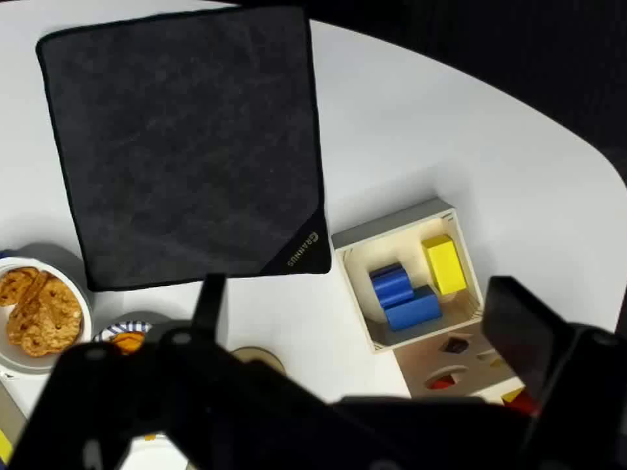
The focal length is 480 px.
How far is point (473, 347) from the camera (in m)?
0.533
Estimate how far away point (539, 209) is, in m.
0.549
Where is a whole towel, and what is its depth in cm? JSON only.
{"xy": [182, 144], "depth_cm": 56.1}
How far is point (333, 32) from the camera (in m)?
0.517
